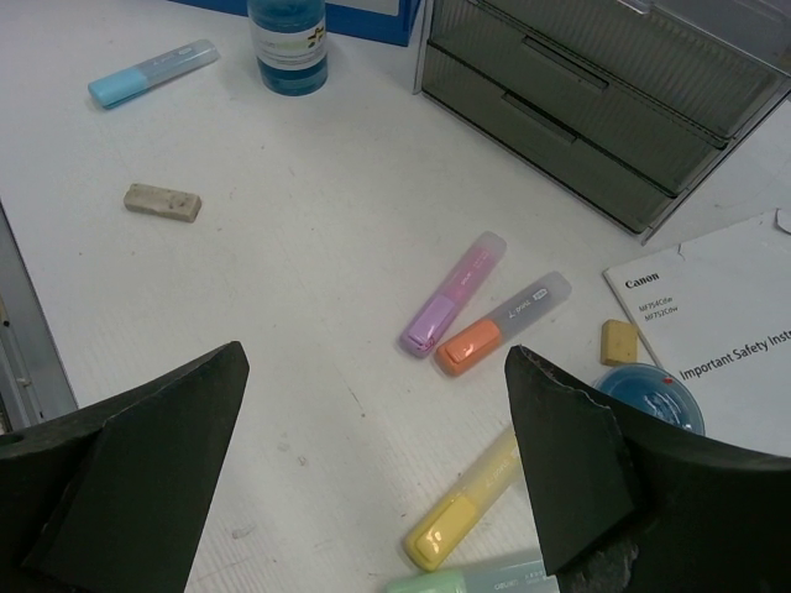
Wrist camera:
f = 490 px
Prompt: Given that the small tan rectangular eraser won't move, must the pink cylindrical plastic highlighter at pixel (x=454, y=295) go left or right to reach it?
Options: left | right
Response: left

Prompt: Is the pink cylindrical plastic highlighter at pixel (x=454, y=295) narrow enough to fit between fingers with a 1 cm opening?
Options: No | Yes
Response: No

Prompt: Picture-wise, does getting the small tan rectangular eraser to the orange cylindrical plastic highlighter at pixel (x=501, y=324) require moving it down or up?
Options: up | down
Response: down

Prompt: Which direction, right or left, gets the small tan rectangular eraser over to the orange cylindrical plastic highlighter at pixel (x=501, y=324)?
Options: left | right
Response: right

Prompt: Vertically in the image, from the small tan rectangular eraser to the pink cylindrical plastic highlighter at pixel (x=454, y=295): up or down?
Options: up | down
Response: down

